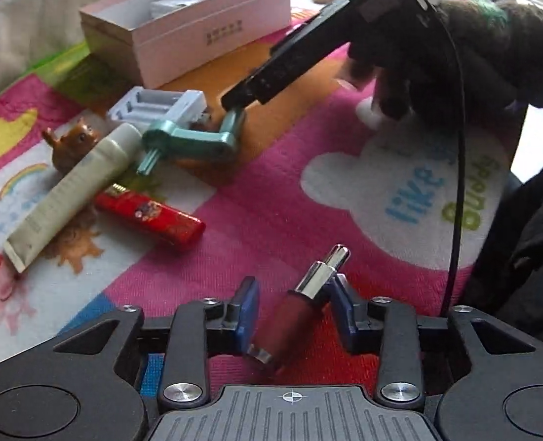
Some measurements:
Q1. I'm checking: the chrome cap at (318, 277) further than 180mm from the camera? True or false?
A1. False

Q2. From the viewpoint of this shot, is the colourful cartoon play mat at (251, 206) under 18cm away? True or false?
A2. False

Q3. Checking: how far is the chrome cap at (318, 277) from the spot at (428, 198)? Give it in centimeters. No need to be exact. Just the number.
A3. 11

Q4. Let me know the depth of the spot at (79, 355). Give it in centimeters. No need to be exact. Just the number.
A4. 7

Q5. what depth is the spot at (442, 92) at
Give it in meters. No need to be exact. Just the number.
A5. 0.23

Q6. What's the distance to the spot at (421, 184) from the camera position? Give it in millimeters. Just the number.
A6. 224

